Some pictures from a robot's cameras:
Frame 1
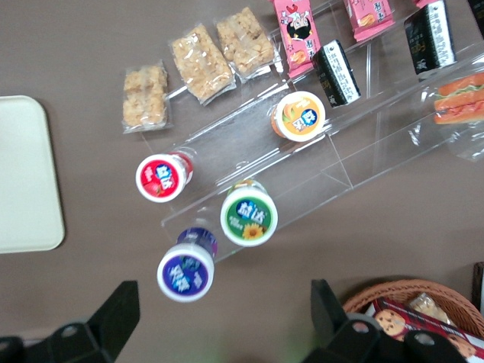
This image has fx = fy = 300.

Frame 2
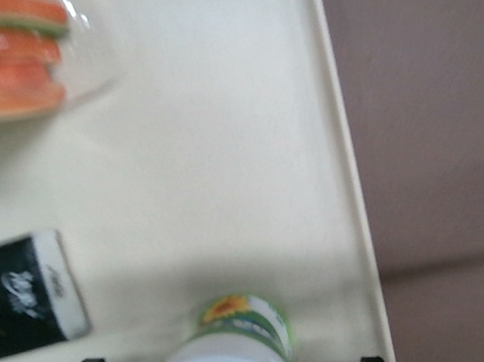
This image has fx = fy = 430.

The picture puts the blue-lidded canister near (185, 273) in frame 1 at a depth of 28.5 centimetres.
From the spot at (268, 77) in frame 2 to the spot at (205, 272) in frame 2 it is 10.3 centimetres.
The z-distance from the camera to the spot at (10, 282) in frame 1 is 54.0 centimetres.
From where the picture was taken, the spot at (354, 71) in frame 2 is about 21.5 centimetres away.
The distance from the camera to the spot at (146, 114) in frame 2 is 22.2 centimetres.
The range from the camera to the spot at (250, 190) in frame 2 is 21.8 centimetres.
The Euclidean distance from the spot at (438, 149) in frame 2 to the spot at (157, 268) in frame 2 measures 15.5 centimetres.
